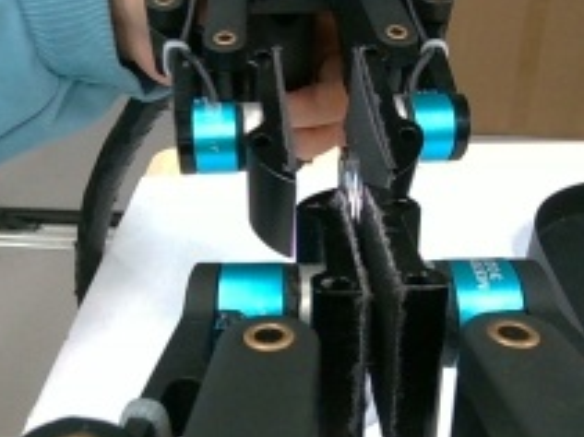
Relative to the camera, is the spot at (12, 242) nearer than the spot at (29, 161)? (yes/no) Yes.
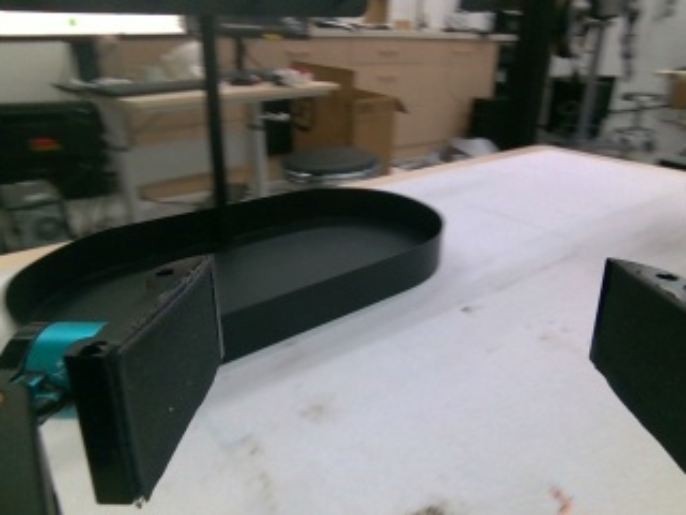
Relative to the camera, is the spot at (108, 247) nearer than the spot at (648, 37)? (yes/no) Yes.
